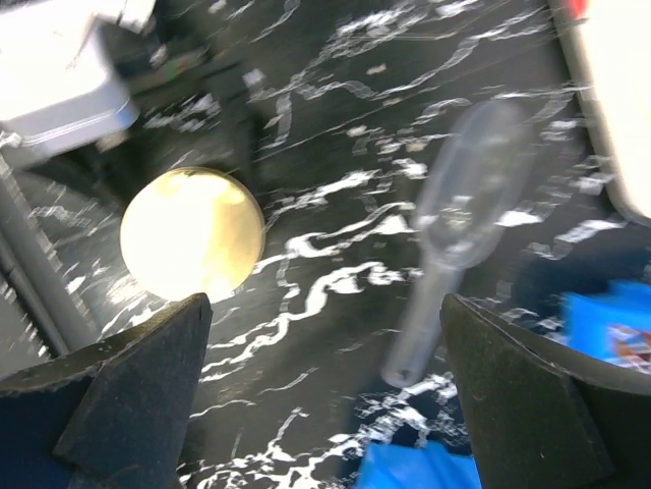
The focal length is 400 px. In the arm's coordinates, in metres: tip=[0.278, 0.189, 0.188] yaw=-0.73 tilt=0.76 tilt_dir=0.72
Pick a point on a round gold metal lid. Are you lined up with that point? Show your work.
Round gold metal lid: at (193, 226)
Spot straight below the gripper: (302, 247)
Error right in the picture ≈ -0.070 m
Error up in the picture ≈ 0.022 m
Picture right, in the arm's axes = (cos(yaw), sin(yaw)) = (cos(-0.73), sin(-0.73)) = (0.745, -0.667)
Picture up, in the arm's axes = (-sin(yaw), cos(yaw)) = (0.667, 0.745)
Move = error right × picture right + error up × picture up = -0.070 × (0.745, -0.667) + 0.022 × (0.667, 0.745) = (-0.037, 0.063) m
Target = tip + move = (0.278, 0.189) + (-0.037, 0.063) = (0.241, 0.252) m
Length of the move = √((-0.037)² + 0.063²) = 0.073 m
Lined up (within 0.02 m)? 0.073 ≥ 0.02, so no
